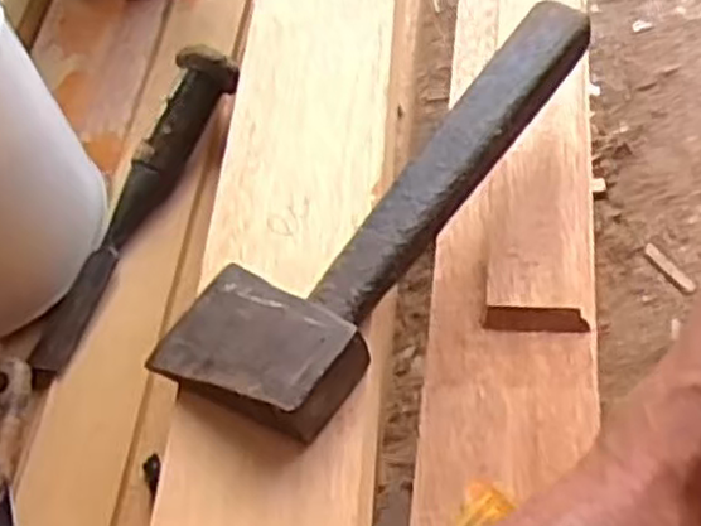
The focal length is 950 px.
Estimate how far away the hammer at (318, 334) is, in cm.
57.6
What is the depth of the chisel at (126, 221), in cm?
64.6
